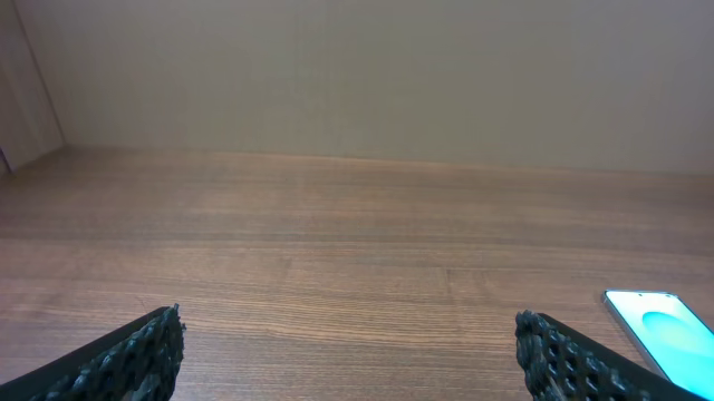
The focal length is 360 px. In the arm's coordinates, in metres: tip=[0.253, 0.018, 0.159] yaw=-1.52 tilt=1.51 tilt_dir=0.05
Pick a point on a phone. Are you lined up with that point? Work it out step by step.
Phone: at (671, 334)
Where the gripper would land, going straight down: below the picture
Offset right in the picture ≈ 0.274 m
Offset up in the picture ≈ 0.145 m
Picture right, in the arm's axes = (cos(yaw), sin(yaw)) = (cos(-1.52), sin(-1.52)) = (0.051, -0.999)
Picture up, in the arm's axes = (-sin(yaw), cos(yaw)) = (0.999, 0.051)
Move = offset right × picture right + offset up × picture up = 0.274 × (0.051, -0.999) + 0.145 × (0.999, 0.051) = (0.159, -0.266) m
New position = tip + move = (0.253, 0.018) + (0.159, -0.266) = (0.412, -0.248) m
Distance to move = √(0.159² + (-0.266)²) = 0.310 m
Lined up (within 0.02 m)? 0.310 ≥ 0.02, so no
